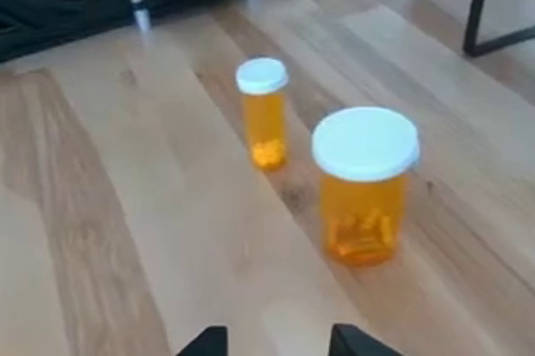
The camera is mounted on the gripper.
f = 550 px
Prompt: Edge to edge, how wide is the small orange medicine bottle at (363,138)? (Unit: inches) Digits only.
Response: 1.5

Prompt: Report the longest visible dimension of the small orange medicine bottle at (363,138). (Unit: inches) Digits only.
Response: 2.9

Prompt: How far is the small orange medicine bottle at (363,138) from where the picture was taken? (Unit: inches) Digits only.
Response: 9.5

